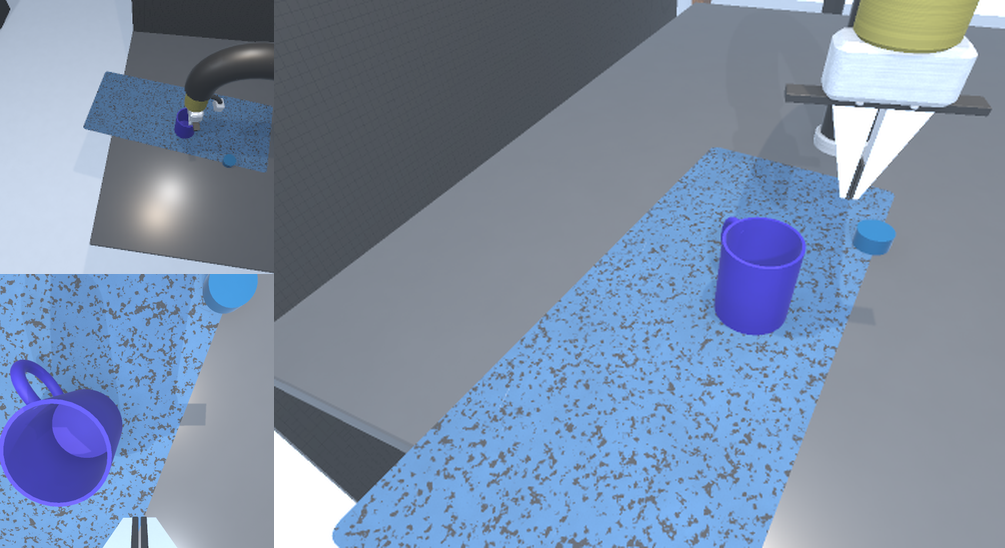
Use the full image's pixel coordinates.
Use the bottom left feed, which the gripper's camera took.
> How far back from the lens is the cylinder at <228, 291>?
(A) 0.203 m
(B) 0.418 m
A
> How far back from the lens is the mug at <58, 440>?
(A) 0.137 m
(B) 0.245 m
B
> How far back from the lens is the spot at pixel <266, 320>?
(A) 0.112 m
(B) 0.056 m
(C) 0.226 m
C
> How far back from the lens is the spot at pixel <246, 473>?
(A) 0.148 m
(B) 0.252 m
B
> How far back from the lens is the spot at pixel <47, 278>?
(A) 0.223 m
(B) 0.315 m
A
